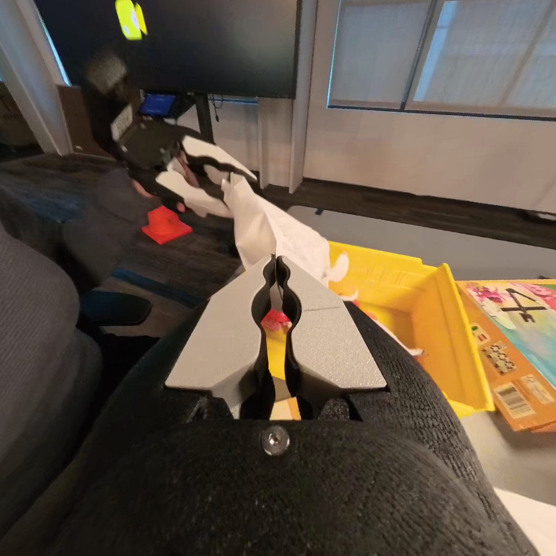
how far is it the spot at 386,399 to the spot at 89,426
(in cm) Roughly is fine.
Somewhere around 44 centimetres.
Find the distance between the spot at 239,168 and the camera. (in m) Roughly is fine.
Its depth is about 0.30 metres.
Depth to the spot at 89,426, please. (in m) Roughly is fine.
About 0.33 metres.
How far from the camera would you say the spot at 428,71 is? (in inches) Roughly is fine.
That's 79 inches.
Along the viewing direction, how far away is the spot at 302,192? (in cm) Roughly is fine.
About 262 centimetres from the camera.
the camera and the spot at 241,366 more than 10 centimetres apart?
no
